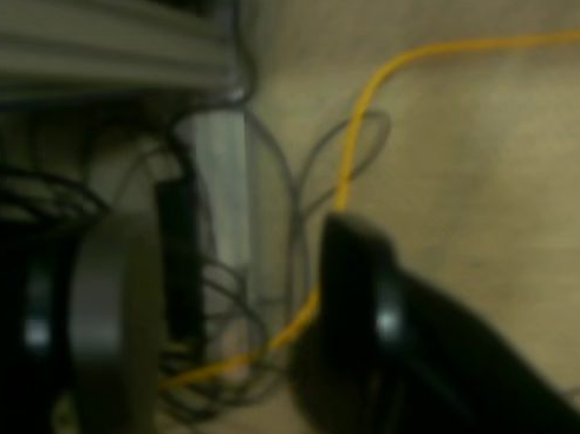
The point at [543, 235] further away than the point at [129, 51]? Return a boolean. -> True
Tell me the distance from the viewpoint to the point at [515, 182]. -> 23.5 in, roughly.
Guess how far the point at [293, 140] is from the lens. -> The camera is 25.3 in from the point at [293, 140].
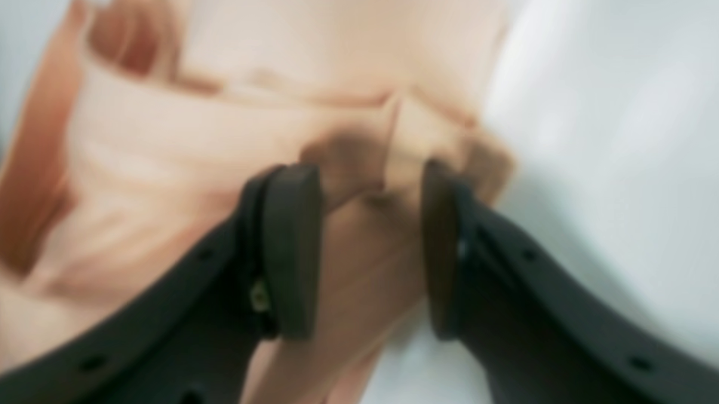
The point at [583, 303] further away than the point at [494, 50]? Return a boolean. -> False
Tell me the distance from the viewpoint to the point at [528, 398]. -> 2.8 in, roughly.
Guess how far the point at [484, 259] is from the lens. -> The camera is 3.1 in from the point at [484, 259].
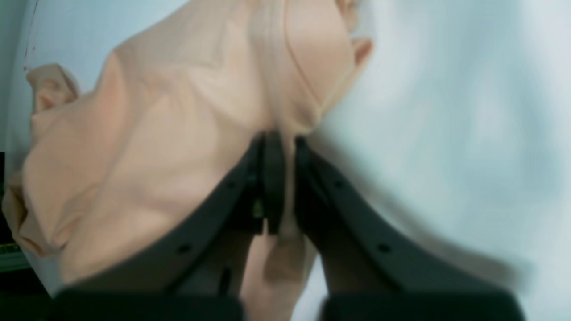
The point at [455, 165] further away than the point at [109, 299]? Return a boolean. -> True
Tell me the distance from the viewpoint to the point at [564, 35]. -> 3.4 in, roughly.
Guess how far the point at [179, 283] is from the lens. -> The camera is 1.9 in from the point at [179, 283].
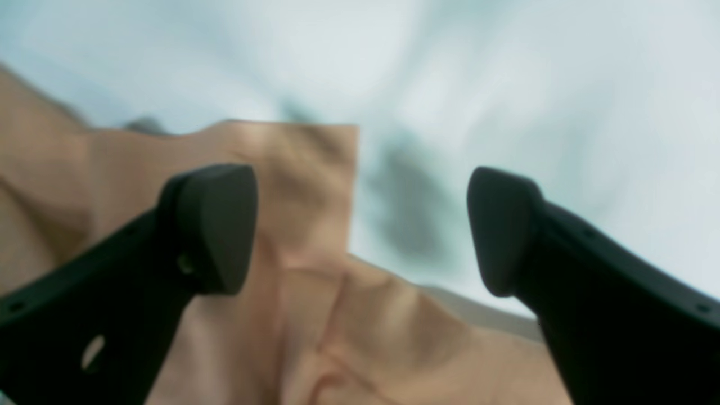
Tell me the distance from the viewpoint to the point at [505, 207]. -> 3.2 in, roughly.
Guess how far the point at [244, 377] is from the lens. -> The camera is 7.1 in from the point at [244, 377].
